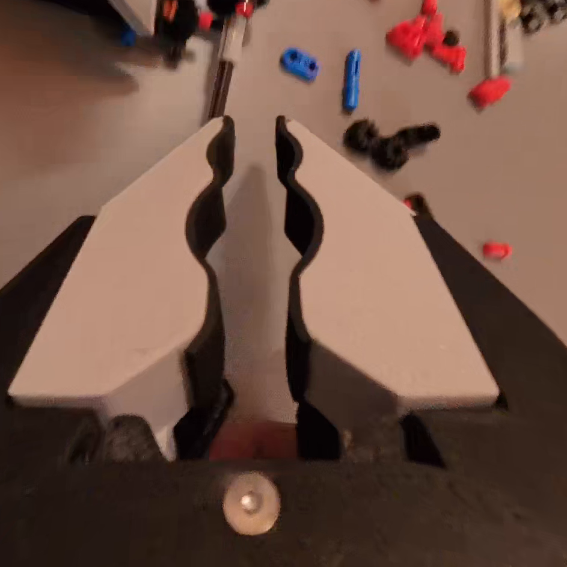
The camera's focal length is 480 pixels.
<question>How much distance separates the camera from the spot at pixel (59, 416) (centimeters)? Number only.</question>
<answer>6.5</answer>
<question>is the camera less than 7.4cm away from the spot at pixel (186, 88)
Yes or no?</question>
<answer>No.</answer>
<question>For this image, determine the depth of the spot at pixel (253, 296). I need it in centimeters. Number only.</question>
<answer>16.2</answer>
<question>How far back from the lens is the spot at pixel (390, 204) (centimeters)? Number only.</question>
<answer>9.8</answer>
<question>Which of the spot at pixel (288, 404) and the spot at pixel (195, 177) is the camera farther from?</question>
<answer>spot at pixel (288, 404)</answer>
